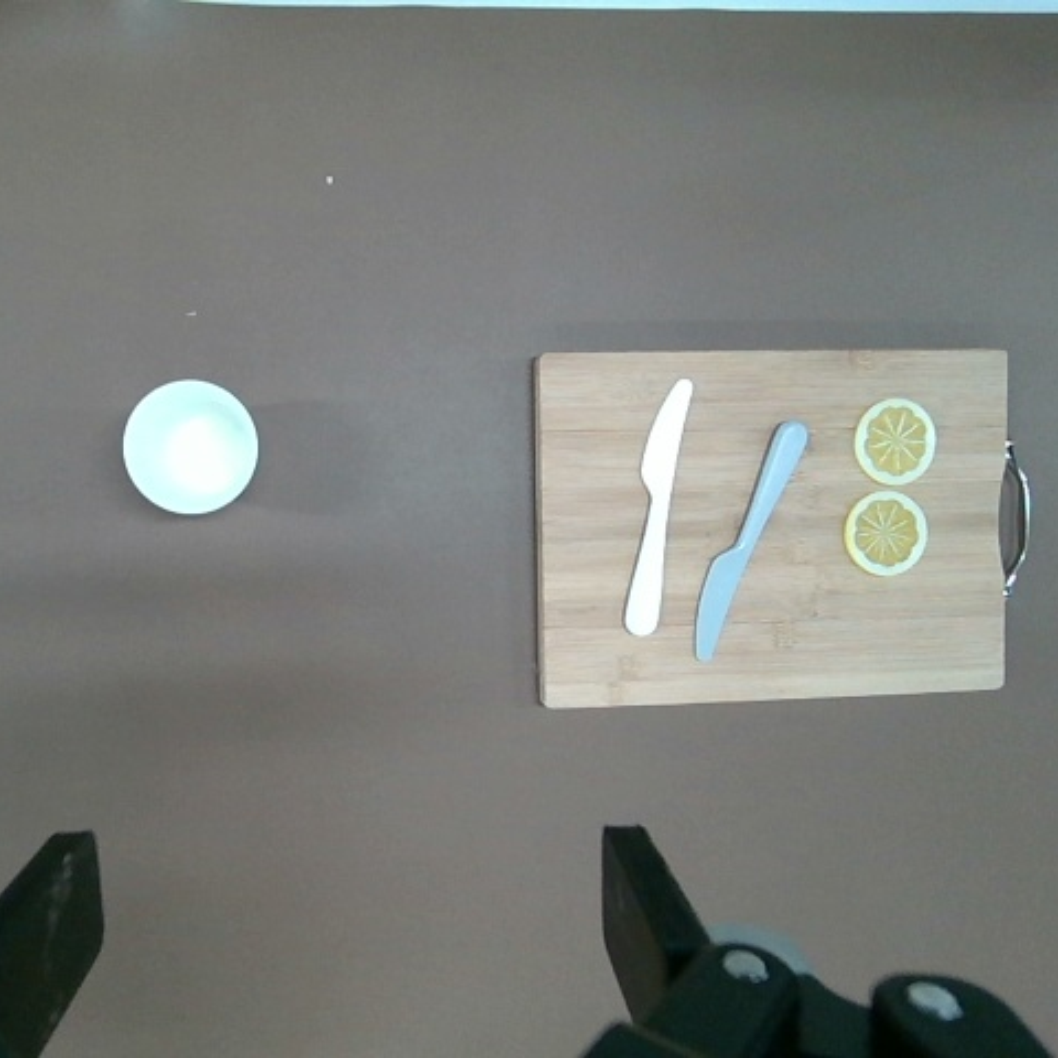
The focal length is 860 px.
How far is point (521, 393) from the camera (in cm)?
57.6
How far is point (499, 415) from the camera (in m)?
0.58
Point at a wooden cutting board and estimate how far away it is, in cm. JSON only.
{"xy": [814, 629], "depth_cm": 58.3}
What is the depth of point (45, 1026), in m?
0.12
